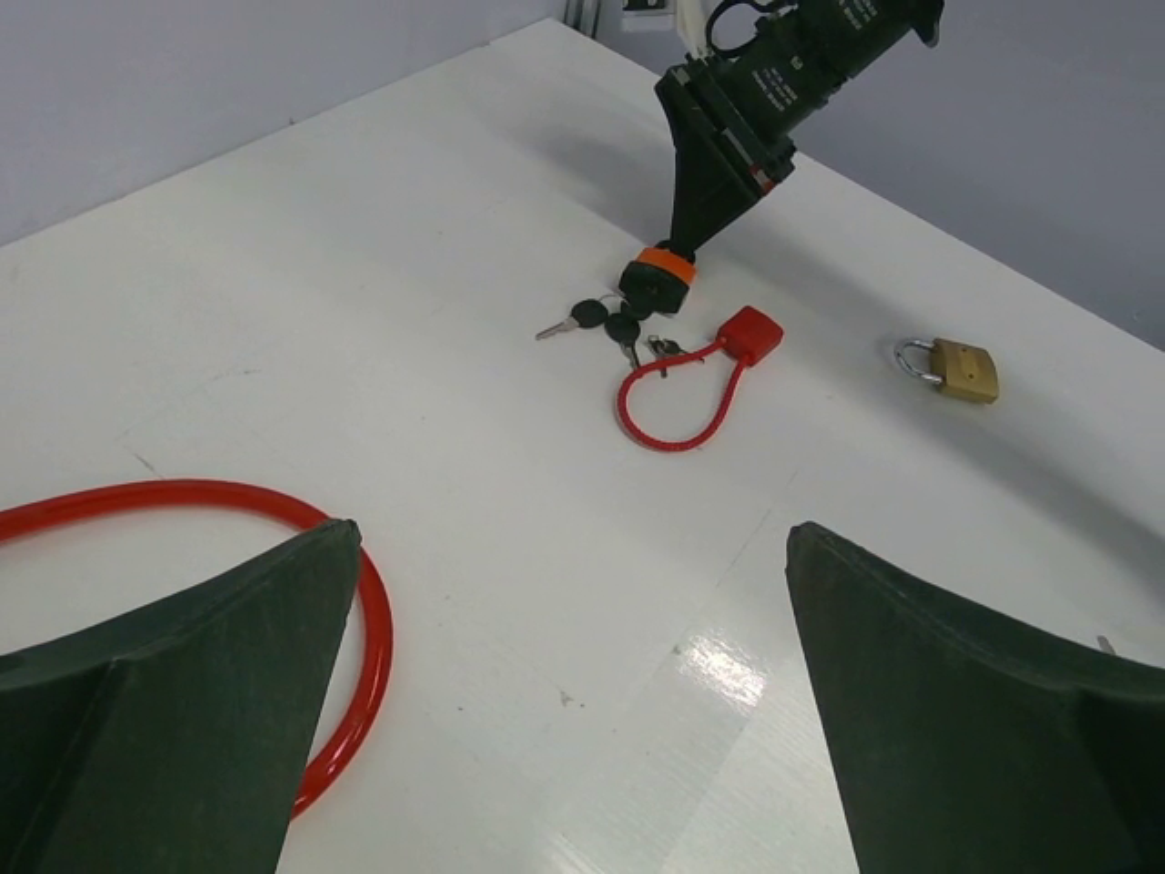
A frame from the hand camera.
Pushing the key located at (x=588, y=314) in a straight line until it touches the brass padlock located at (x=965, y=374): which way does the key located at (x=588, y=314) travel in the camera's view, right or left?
right
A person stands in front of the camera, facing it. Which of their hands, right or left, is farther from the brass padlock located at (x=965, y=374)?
right
